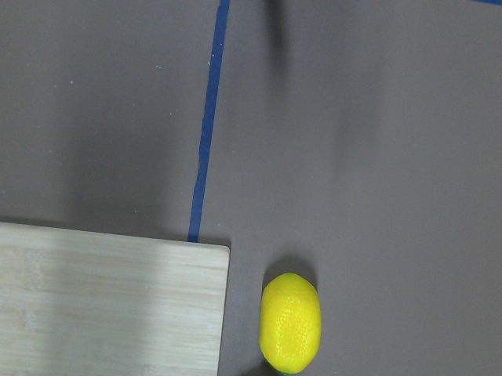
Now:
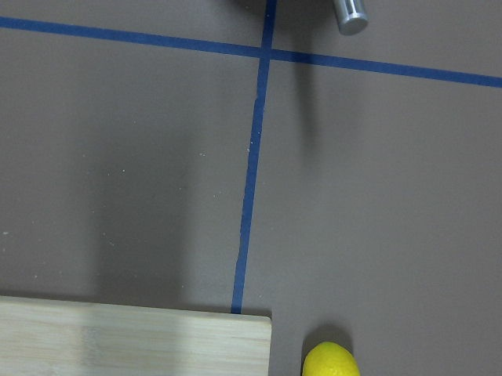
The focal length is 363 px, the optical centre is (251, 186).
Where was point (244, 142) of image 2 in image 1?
[204, 54]
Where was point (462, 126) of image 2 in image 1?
[444, 45]
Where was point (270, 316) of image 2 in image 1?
[228, 245]
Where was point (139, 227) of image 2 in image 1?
[88, 145]
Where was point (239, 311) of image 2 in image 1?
[196, 239]
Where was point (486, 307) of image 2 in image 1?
[460, 243]
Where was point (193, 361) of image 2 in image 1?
[144, 289]
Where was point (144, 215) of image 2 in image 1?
[94, 133]
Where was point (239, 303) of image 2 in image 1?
[196, 230]
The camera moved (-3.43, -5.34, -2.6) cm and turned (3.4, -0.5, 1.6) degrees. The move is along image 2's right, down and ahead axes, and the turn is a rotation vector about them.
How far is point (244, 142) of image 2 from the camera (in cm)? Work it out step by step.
Same point in image 1: (204, 54)
Lens distortion: small
With the camera's turn undone = (204, 54) rotated by (-3.4, 0.5, -1.6) degrees = (205, 79)
Parallax in y = 79 - 142 = -63 px
Pixels from centre = 79 - 186 = -107 px
Depth = (focal length * move down - pixels from centre * move ahead) / parallax = (363 * (-5.34) - (-107) * (-2.6)) / (-63) = (-1938.42 - 278.2) / (-63) = -2216.62 / (-63) = 35.2 cm
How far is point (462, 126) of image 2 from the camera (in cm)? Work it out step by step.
Same point in image 1: (444, 45)
Lens distortion: small
With the camera's turn undone = (444, 45) rotated by (-3.4, 0.5, -1.6) degrees = (440, 63)
Parallax in y = 63 - 126 = -63 px
Pixels from centre = 63 - 186 = -123 px
Depth = (focal length * move down - pixels from centre * move ahead) / parallax = (363 * (-5.34) - (-123) * (-2.6)) / (-63) = (-1938.42 - 319.8) / (-63) = -2258.22 / (-63) = 35.8 cm
